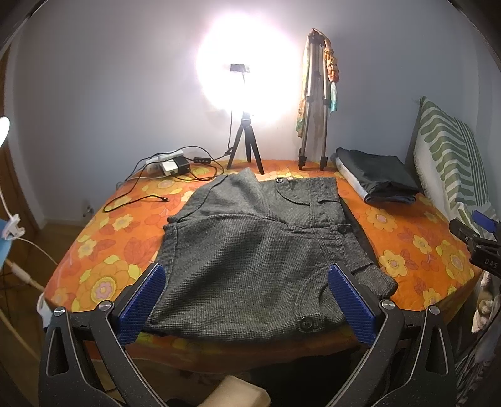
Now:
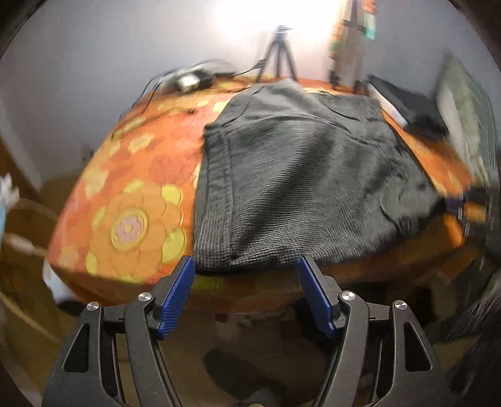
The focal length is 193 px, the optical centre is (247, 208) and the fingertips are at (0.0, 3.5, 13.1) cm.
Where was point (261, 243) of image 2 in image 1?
[175, 318]
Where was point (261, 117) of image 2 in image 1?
[209, 213]
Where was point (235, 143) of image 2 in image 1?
[181, 238]
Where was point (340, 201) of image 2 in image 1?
[253, 292]
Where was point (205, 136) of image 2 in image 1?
[164, 229]
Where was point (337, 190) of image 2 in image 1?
[253, 282]
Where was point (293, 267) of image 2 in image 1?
[194, 338]
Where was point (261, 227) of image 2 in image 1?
[179, 307]
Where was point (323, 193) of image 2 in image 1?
[239, 284]
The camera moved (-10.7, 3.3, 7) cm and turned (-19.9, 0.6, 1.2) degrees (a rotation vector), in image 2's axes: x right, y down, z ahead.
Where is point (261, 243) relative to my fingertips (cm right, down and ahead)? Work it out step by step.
In image 1: (175, 318)
Lens distortion: too large to triangulate
Depth ≈ 17.4 cm
Right of the camera = (x - centre x) × depth / focal length = (261 - 247) × 17.4 / 193 = 1.3 cm
Down from the camera = (y - centre y) × depth / focal length = (243 - 208) × 17.4 / 193 = 3.2 cm
Offset = (right, down, depth) - fingertips = (1.3, 3.2, 17.4) - (0.0, 3.5, 13.1) = (1.3, -0.3, 4.3) cm
Is that point where the fingertips would close? no
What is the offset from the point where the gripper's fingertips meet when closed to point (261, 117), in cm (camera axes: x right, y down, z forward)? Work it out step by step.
In image 1: (209, 213)
Lens distortion: small
With the camera's turn undone = (209, 213) rotated by (19.9, -0.6, -1.2) degrees = (204, 145)
Shift in x = 204 - 261 = -57 px
Pixels from centre = 204 - 247 = -43 px
Depth = (focal length × move right - pixels from centre × move ahead) / shift = (193 × (-10.7) - (-43) × 7) / (-57) = (-2065.1 - (-301)) / (-57) = -1764.1 / (-57) = 30.9 cm
Right of the camera ≈ 2.4 cm
Down from the camera ≈ -15.9 cm
Offset = (right, down, depth) - fingertips = (2.4, -15.9, 30.9) - (0.0, 3.5, 13.1) = (2.4, -19.4, 17.8) cm
Is that point where the fingertips would close? no
